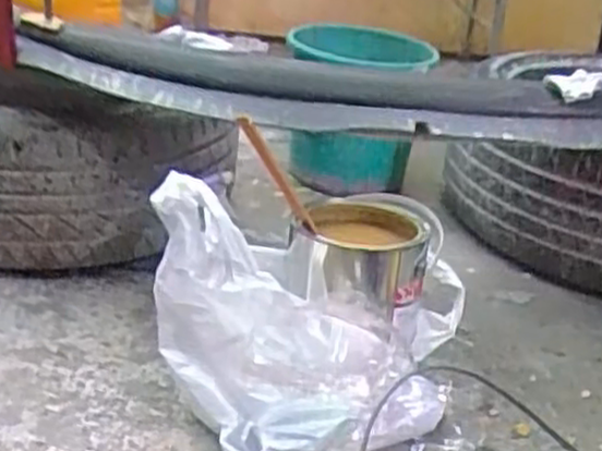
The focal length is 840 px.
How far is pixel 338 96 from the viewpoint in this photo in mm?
1047

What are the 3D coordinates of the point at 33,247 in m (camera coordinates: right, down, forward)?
(-0.364, 0.032, 1.160)

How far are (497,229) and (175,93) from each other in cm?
60.2

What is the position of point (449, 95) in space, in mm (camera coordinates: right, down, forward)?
(189, -163, 1064)

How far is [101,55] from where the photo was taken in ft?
3.663

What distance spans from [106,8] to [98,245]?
85.2cm

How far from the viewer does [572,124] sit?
3.699 feet

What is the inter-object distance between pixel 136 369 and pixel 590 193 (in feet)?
2.312

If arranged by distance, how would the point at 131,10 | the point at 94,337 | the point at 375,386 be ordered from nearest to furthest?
the point at 375,386 < the point at 94,337 < the point at 131,10

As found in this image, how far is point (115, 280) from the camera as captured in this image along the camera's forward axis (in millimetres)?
1184

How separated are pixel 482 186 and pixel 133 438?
743 millimetres

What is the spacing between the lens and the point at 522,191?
1.332m

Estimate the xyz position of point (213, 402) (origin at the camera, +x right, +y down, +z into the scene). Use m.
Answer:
(-0.094, 0.191, 0.893)

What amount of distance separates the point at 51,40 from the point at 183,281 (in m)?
0.386

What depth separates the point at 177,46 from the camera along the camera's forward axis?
108.0cm

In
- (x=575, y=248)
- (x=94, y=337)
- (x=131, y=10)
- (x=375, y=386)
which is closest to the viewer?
(x=375, y=386)

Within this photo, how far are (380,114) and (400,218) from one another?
0.462 feet

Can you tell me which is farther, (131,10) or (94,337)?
(131,10)

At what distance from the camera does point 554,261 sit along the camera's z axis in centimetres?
131.8

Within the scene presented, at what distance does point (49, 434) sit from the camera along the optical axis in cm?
89.8

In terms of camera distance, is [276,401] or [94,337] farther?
[94,337]

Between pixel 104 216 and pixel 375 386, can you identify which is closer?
pixel 375 386

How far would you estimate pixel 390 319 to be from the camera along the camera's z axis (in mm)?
927
